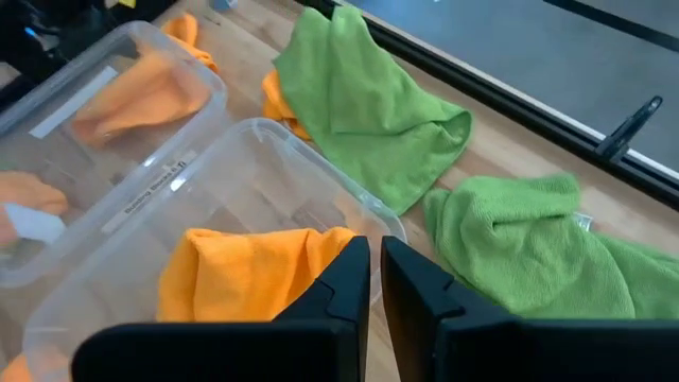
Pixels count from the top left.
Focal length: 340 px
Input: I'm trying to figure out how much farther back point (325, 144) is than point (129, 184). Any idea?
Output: Roughly 14 cm.
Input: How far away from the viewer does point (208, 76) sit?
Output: Maybe 34 cm.
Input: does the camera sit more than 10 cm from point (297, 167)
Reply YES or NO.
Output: YES
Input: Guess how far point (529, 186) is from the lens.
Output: Somewhere near 39 cm.
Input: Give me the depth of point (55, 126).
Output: Point (55, 126) sits about 38 cm away.
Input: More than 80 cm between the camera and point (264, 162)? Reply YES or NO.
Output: NO
